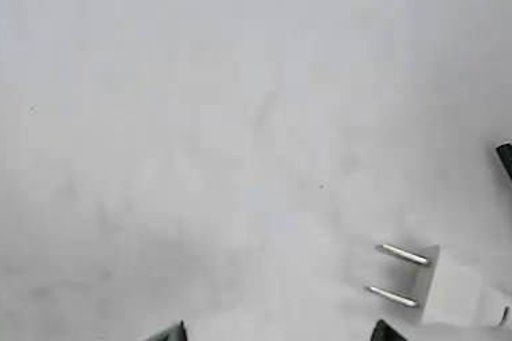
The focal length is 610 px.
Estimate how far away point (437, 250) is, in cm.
17.7
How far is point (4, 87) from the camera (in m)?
0.20
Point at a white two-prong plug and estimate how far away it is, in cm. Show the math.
Location: (450, 294)
Opposite edges: (443, 323), (475, 272)
Size in pixels = √((475 − 443)² + (323 − 272)²) = 60 px
True size ≈ 1.8 cm
Distance from the camera = focal length × true size ÷ size in pixels = 610 × 1.8 ÷ 60 = 18.3 cm
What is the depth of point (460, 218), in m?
0.19
